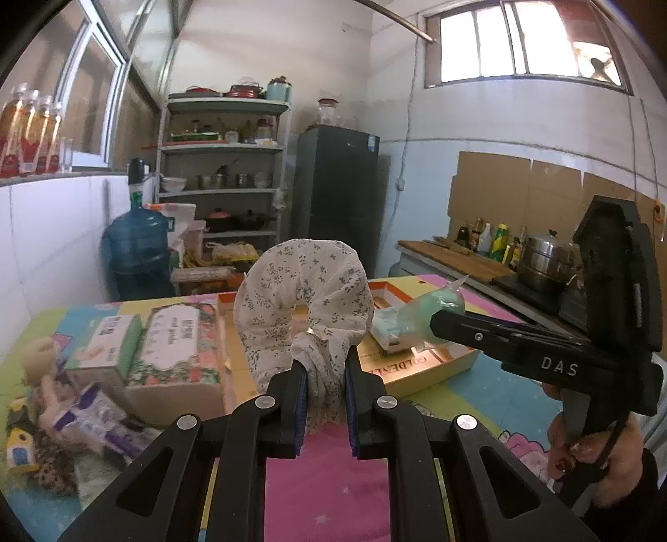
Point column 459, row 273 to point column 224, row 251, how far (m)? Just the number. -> 1.234
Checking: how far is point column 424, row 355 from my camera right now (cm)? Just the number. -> 31.5
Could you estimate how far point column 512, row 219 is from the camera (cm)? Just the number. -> 117.8
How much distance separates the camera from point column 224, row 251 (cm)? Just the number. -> 140.2
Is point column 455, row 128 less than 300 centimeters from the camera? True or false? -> True.
